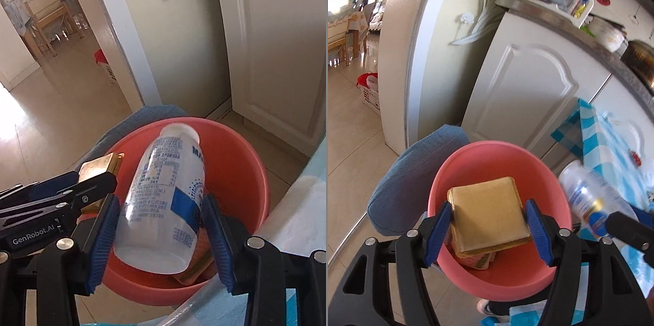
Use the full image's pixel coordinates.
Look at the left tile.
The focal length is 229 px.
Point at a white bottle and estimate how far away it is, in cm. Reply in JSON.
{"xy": [166, 201], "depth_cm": 10.5}
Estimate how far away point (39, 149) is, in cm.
121.3
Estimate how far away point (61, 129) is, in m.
1.26
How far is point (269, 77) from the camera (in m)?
0.57
